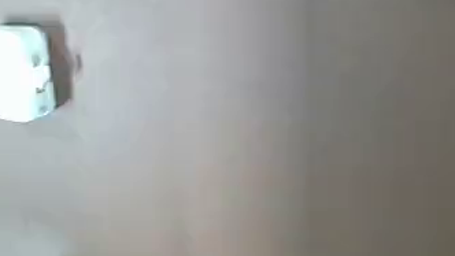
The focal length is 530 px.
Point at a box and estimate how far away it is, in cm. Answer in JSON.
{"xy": [14, 71], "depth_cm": 60.7}
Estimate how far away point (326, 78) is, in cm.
59.9
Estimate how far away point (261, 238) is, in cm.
67.6
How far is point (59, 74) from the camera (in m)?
0.65
